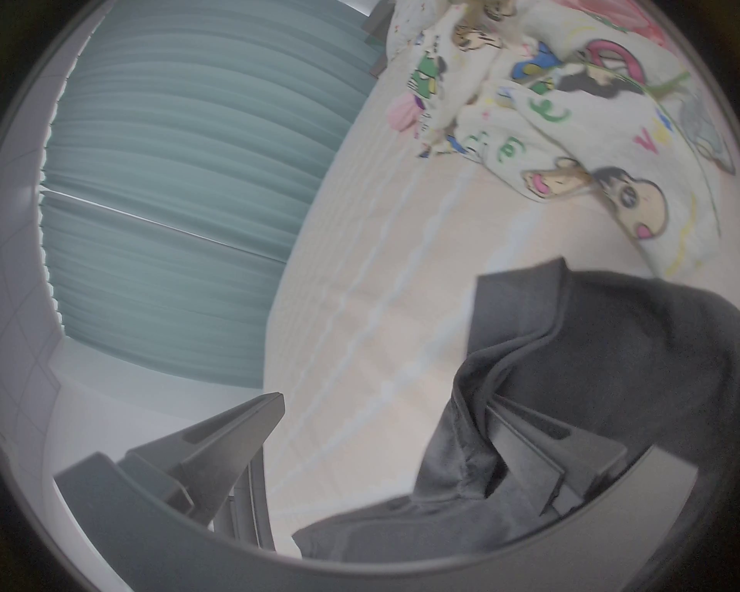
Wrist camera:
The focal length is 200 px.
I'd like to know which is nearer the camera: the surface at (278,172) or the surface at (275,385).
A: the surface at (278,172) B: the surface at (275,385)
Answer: B
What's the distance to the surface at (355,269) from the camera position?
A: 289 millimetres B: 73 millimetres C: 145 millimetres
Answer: A
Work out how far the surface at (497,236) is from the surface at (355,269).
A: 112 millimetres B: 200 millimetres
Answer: B
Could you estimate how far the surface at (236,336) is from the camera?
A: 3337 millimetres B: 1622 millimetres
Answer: B
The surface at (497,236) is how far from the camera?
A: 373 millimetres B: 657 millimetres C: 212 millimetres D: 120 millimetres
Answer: D
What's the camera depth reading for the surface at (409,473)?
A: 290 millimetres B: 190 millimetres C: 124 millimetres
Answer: C
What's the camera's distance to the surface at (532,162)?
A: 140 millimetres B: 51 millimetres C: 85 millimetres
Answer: C
